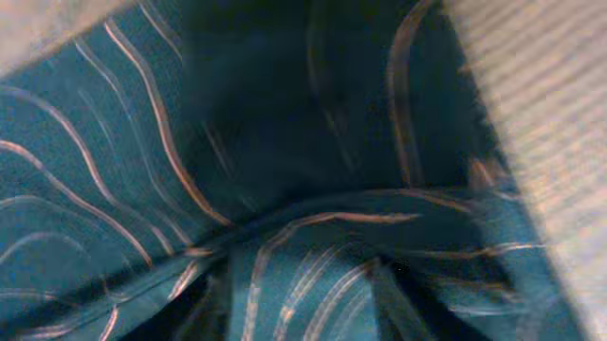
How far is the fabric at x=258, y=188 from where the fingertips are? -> Approximately 32mm.
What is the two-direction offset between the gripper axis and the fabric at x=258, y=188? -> Left 14mm, then up 24mm.
